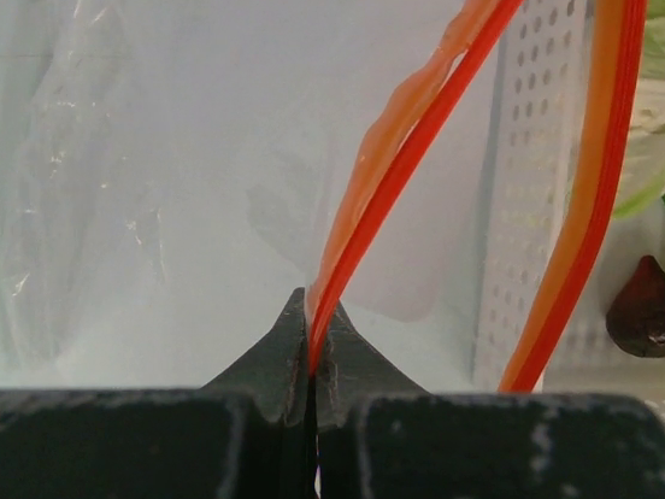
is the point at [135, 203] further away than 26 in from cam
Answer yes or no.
no
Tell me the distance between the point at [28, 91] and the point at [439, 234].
around 9.8 in
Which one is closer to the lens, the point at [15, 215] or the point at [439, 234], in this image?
the point at [15, 215]
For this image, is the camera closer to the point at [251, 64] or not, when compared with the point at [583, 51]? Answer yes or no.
no
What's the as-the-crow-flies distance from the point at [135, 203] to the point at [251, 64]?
around 4.0 in
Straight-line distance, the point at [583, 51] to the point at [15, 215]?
around 12.0 in
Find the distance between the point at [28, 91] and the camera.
around 10.7 in
